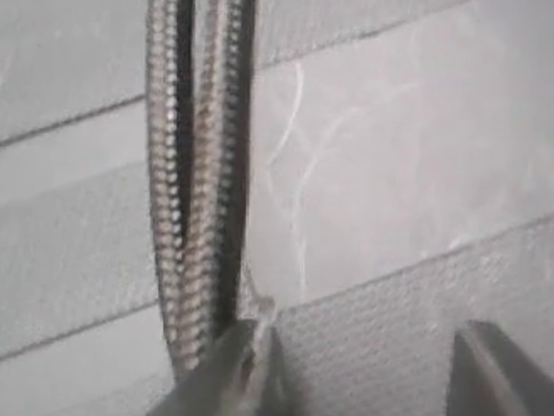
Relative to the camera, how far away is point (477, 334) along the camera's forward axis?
0.349 ft

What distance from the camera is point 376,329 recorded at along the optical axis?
0.403 ft

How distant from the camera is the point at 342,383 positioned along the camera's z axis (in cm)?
12.1

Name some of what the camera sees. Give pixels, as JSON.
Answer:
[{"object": "lid", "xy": [511, 120]}]

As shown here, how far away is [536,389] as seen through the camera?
0.09 metres

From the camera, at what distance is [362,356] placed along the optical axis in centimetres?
12.2

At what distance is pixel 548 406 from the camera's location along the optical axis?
3.43 inches

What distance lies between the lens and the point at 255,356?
0.10 meters
